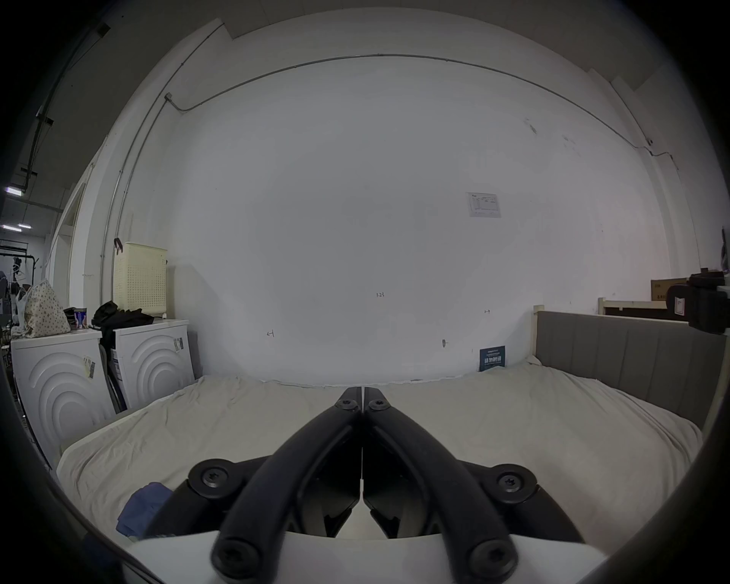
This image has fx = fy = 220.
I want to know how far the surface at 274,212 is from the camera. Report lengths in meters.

Approximately 1.172 meters.

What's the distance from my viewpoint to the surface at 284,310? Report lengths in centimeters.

Close to 116.3 centimeters.

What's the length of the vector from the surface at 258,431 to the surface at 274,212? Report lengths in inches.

The distance is about 44.7 inches.

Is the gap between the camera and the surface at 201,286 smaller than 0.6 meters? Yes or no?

no

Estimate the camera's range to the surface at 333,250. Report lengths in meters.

It's about 1.154 meters away.

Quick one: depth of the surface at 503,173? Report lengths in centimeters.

It's about 110.9 centimeters away.

